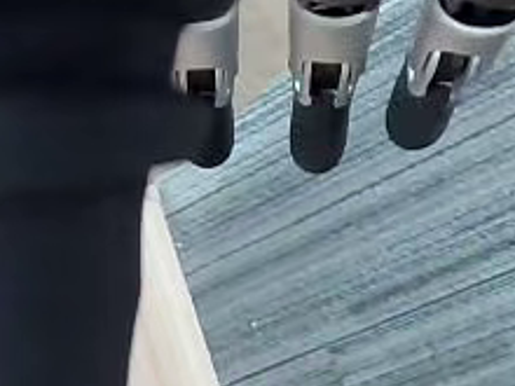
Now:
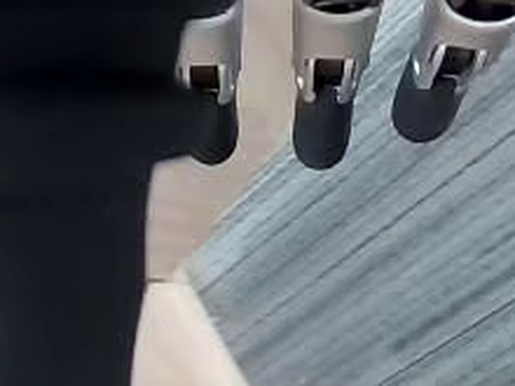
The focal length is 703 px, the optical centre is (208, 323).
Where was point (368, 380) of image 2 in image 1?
[320, 336]
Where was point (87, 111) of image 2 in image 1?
on the gripper
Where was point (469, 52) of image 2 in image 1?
on the gripper
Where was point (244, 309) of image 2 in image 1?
[211, 241]
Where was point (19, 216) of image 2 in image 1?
on the gripper
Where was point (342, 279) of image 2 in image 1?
[314, 230]
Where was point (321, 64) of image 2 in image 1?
on the gripper
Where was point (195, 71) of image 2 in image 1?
on the gripper
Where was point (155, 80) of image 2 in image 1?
on the gripper
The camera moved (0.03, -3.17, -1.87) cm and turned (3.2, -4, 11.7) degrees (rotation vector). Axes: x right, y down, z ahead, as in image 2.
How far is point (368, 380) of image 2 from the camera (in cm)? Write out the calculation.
Match in image 1: (320, 336)
Lens distortion: small
Without the rotation = (320, 336) rotated by (-3.2, 4, -11.7) degrees = (375, 347)
Parallax in y = 347 - 380 = -33 px
Pixels from centre = 347 - 323 = 24 px
Depth = (focal length * move down - pixels from centre * move ahead) / parallax = (703 * (-3.17) - 24 * (-1.87)) / (-33) = (-2228.51 - (-44.88)) / (-33) = -2183.63 / (-33) = 66.2 cm
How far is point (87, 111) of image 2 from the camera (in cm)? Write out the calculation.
Match in image 1: it moves with the camera, so can't triangulate
Depth ≈ 5.0 cm
